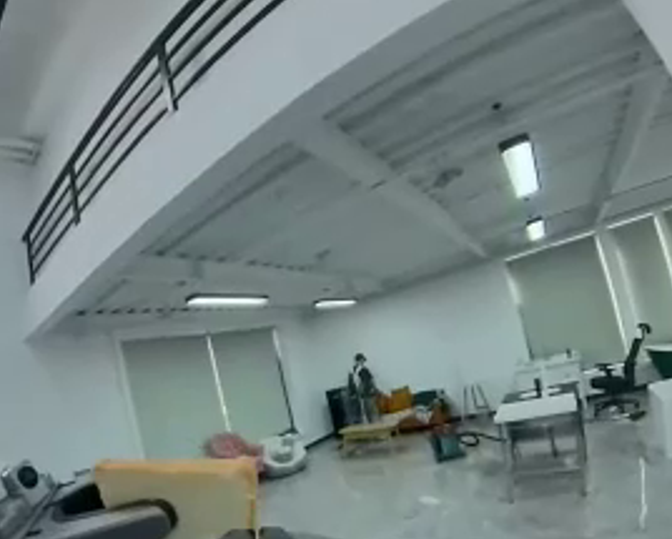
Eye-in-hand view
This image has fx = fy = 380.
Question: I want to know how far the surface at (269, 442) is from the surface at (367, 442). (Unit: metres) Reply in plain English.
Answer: They're about 1.71m apart.

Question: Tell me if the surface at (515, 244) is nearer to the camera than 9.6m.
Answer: yes

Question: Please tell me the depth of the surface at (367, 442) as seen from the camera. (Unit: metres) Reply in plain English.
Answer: Estimated at 6.03m.

